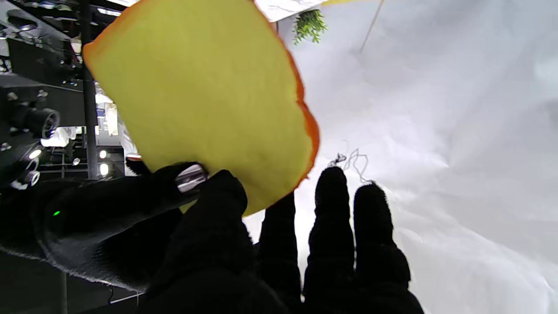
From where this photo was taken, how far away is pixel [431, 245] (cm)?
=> It's roughly 60.0 cm from the lens.
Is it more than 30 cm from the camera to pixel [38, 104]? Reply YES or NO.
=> NO
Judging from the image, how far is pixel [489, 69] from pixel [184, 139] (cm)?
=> ~72.9 cm
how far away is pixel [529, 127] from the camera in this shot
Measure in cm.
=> Estimated at 51.1 cm.
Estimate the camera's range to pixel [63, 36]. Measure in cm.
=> Approximately 116.4 cm.
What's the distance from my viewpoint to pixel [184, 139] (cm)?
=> Pixel [184, 139] sits about 13.4 cm away.
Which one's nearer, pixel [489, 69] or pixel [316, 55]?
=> Going with pixel [489, 69].
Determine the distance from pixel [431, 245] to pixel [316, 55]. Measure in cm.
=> Approximately 64.0 cm.
